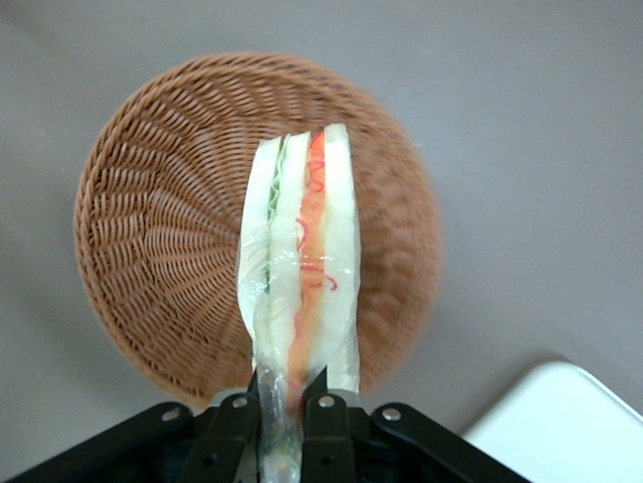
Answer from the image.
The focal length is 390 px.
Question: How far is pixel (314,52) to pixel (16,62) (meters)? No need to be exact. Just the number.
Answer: 0.27

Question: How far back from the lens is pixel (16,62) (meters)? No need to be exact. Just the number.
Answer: 0.35

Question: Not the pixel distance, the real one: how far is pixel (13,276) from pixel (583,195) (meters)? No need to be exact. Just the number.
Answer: 0.54

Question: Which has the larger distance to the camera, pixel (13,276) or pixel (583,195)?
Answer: pixel (13,276)

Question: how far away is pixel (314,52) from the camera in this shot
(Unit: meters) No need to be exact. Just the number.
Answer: 0.32

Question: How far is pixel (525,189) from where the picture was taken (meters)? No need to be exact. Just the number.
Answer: 0.32

